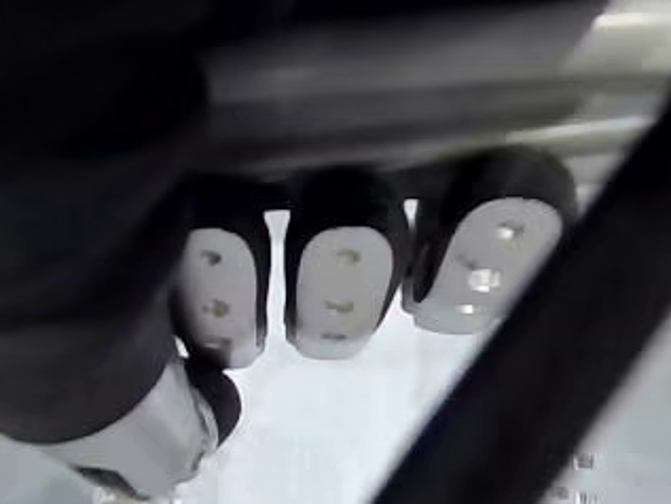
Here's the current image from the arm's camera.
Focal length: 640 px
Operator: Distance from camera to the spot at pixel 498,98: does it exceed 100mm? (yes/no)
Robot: No
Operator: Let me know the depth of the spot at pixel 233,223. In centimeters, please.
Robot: 9.0cm
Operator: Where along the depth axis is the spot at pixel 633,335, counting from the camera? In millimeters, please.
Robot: 55mm
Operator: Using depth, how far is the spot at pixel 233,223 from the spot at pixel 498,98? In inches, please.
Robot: 1.4in
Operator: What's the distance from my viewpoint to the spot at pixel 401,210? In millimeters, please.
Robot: 95mm
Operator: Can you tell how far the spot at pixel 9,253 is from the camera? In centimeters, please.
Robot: 5.3cm
